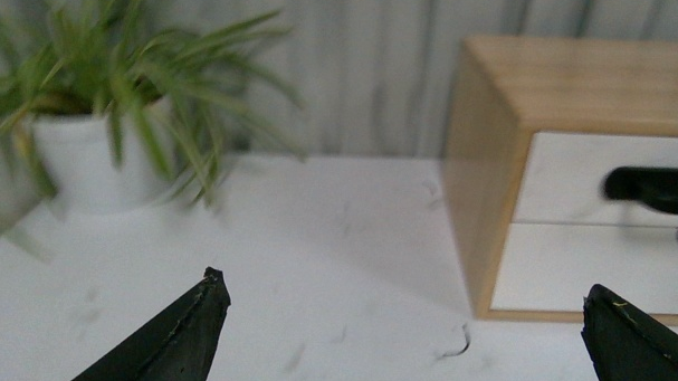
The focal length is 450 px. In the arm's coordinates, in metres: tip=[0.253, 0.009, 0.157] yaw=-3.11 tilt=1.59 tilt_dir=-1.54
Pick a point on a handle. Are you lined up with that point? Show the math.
Handle: pixel (659, 188)
Where the gripper would land if it went straight down: below the image
Offset right in the image ≈ 0.216 m
Offset up in the image ≈ 0.203 m
Image right, in the arm's axes = (cos(yaw), sin(yaw)) = (cos(-3.11), sin(-3.11)) = (-1.000, -0.032)
Image up, in the arm's axes = (-sin(yaw), cos(yaw)) = (0.032, -1.000)
Move = offset right × image right + offset up × image up = 0.216 × (-1.000, -0.032) + 0.203 × (0.032, -1.000) = (-0.210, -0.210) m
New position = tip + move = (0.253, 0.009) + (-0.210, -0.210) = (0.043, -0.201) m
Distance to move = √((-0.210)² + (-0.210)²) = 0.297 m
Lined up (within 0.02 m)? 0.297 ≥ 0.02, so no
